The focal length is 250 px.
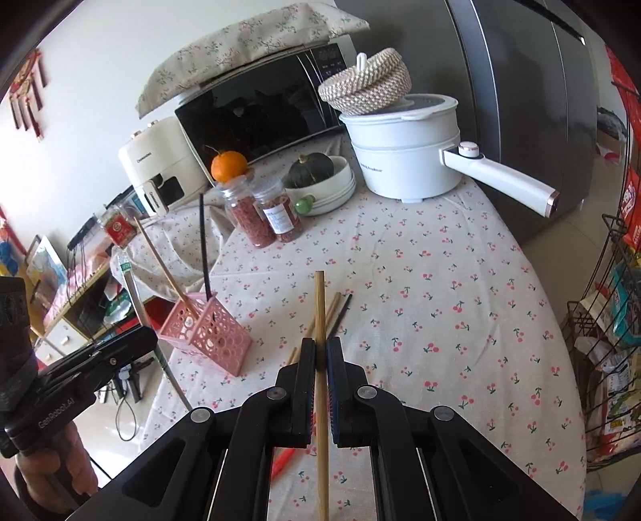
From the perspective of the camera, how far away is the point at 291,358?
29.9 centimetres

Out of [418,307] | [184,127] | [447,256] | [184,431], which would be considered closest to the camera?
[184,431]

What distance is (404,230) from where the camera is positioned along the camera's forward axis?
0.40 meters

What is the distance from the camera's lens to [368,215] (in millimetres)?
453

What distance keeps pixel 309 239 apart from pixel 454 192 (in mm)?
307

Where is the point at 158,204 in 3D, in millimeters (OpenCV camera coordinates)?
(-458, -217, 557)

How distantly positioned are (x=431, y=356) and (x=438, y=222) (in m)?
0.24

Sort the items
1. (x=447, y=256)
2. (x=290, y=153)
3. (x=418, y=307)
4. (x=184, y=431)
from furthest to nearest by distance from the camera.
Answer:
(x=290, y=153)
(x=447, y=256)
(x=418, y=307)
(x=184, y=431)

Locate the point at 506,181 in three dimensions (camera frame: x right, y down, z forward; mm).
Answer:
(253, -138, 250)

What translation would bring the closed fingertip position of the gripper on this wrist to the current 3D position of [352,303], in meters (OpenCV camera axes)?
(0.039, -0.007, 0.204)

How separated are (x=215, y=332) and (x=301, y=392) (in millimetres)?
244

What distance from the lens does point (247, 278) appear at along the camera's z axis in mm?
445

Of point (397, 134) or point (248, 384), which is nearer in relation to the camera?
point (248, 384)

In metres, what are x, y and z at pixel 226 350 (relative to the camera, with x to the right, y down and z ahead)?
(-0.126, 0.090, 0.298)

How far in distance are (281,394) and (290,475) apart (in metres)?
0.20

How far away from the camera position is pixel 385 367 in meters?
0.26

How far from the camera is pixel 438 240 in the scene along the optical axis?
354 mm

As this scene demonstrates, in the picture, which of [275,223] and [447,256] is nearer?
[447,256]

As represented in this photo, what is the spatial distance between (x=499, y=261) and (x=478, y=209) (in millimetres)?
134

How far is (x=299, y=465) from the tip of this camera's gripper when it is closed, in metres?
0.17

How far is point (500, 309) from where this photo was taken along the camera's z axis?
0.795ft

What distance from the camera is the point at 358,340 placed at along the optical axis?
29.1cm

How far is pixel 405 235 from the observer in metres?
0.39

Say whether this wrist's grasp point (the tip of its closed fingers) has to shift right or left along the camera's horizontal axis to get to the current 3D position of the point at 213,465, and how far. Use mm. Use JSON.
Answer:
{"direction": "left", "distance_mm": 33}

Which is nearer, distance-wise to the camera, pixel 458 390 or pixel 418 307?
pixel 458 390

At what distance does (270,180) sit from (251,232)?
10.9 centimetres

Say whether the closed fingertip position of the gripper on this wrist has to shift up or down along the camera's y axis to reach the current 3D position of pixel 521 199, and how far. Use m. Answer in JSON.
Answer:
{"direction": "up", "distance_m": 0.148}
